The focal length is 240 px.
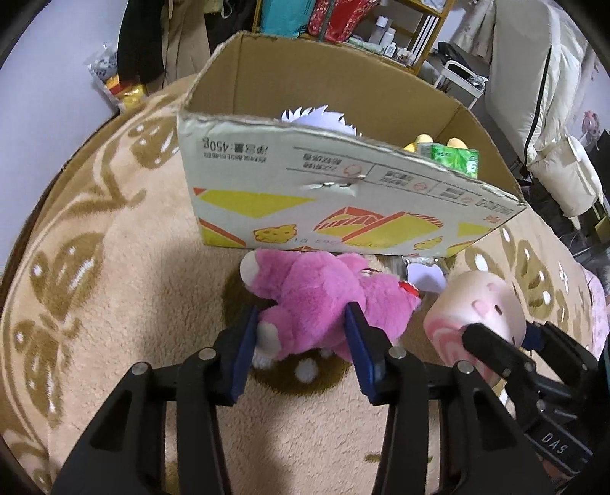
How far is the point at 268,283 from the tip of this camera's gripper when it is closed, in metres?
0.024

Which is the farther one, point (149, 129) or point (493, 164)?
point (149, 129)

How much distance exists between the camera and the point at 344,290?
0.125 meters

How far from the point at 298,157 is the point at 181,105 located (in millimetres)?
52

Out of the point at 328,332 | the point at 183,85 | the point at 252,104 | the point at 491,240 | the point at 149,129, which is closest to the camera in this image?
the point at 328,332

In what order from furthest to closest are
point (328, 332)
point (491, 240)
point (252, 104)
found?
point (491, 240), point (252, 104), point (328, 332)

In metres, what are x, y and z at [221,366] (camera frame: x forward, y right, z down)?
(0.074, -0.029, 0.043)

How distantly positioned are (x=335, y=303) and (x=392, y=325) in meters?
0.044

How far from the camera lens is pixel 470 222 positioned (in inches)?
5.79

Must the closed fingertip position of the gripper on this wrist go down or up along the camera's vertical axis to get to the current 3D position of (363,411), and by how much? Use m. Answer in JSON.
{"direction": "down", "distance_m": 0.087}

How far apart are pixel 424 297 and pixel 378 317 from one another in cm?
9.0

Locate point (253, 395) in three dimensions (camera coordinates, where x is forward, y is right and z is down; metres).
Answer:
(0.130, -0.032, 0.097)

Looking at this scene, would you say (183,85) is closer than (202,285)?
No

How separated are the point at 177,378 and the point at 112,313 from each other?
118mm

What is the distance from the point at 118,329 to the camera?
12.3 cm

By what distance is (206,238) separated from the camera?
0.152m

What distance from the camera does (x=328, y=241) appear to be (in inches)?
6.48

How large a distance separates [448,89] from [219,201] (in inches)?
48.77

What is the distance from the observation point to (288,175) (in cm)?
9.9

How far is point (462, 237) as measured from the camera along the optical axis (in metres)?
0.173

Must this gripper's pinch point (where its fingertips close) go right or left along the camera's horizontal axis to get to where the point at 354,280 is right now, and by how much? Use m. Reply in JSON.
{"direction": "right", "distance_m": 0.030}

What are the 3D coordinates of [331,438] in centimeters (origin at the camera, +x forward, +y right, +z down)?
(12.6, 2.1, 13.6)

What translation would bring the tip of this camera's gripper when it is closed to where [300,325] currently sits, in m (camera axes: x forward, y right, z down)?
(-0.015, 0.000, 0.005)

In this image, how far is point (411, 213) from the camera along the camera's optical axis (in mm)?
133

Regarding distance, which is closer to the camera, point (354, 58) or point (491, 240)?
point (354, 58)

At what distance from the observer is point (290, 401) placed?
0.443 feet

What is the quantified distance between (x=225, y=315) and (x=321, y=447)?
0.119m
